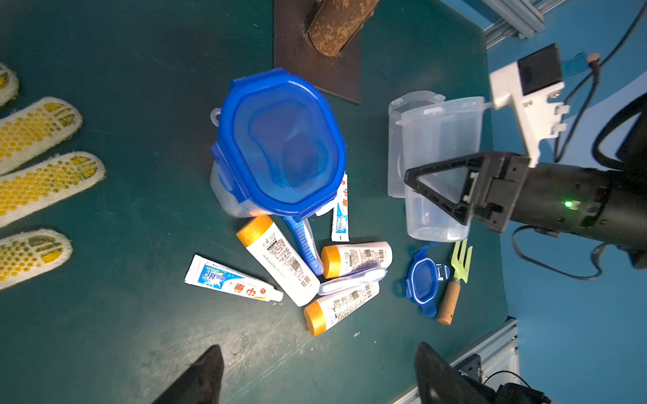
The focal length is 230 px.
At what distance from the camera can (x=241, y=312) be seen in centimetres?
26.3

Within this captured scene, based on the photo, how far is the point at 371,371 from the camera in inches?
14.24

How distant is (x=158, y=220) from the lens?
22.5 cm

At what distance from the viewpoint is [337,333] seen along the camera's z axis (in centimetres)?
33.0

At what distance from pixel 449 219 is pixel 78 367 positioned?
379mm

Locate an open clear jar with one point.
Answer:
(441, 217)

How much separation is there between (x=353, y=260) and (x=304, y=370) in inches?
5.95

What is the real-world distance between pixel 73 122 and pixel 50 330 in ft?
0.54

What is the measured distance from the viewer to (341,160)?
0.539ft

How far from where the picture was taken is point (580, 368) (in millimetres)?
506

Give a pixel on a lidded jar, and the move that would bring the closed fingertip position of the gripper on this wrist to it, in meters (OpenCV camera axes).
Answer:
(279, 143), offset (-0.026, -0.097, 0.053)

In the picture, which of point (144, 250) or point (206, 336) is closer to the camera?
point (144, 250)

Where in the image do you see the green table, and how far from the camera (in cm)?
(105, 332), 20.4 cm

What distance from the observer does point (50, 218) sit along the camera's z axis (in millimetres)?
188

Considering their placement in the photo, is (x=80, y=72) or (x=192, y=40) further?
(x=192, y=40)

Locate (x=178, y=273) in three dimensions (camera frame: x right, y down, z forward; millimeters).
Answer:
(-144, 51, 233)

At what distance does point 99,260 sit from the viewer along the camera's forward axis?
0.666ft

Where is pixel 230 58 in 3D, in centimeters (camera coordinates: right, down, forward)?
(-10.2, -17.5, 26.2)

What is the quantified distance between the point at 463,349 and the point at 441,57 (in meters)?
0.59

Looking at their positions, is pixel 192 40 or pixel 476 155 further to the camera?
pixel 192 40
